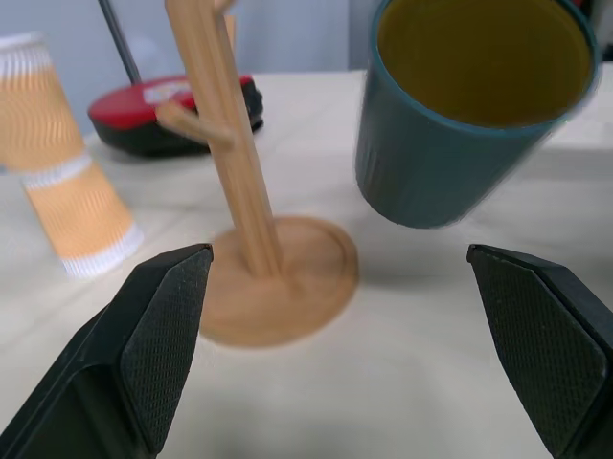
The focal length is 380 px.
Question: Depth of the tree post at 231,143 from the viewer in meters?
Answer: Approximately 0.205 m.

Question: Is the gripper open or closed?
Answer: It is open.

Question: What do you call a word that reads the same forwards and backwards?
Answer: It is called a palindrome.

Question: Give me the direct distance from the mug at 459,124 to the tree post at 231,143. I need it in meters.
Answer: It comes to 0.124 m.

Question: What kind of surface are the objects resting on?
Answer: They are on a pale, whitish tabletop.

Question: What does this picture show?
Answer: A dark teal cup hangs in the air near a wooden stand with pegs, with an orange and white cup-like object and a red and black object behind, seen between two dark gripper fingers.

